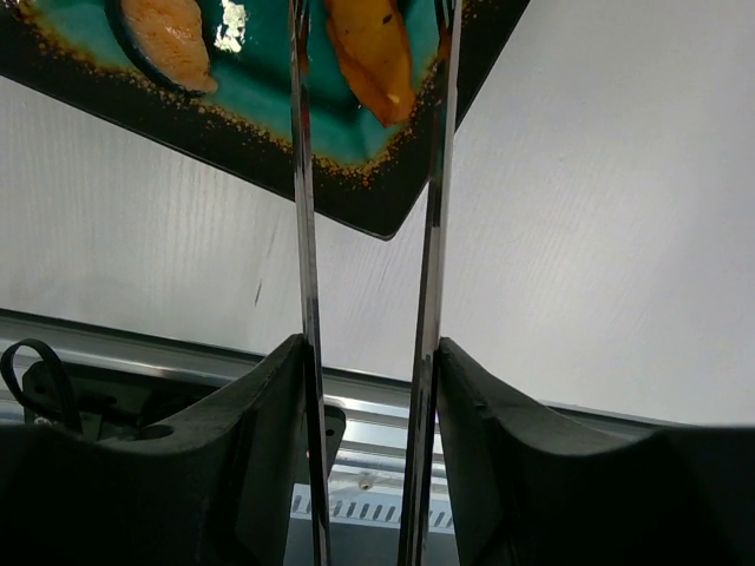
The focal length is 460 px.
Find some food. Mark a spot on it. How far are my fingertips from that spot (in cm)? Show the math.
Where the fingertips would meet: pixel (373, 347), depth: about 14.9 cm
Food: pixel (366, 28), depth: about 19.2 cm
Forward = object depth - fingertip depth = 19.2 - 14.9 = 4.3 cm
Right of the fingertips: about -0.4 cm
Down from the fingertips: about -12.8 cm
Total distance = sqrt(forward^2 + right^2 + down^2) = sqrt(4.3^2 + (-0.4)^2 + (-12.8)^2) = 13.5 cm
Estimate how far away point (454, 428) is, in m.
0.11
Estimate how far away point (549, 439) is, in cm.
6.8
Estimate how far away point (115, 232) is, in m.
0.24
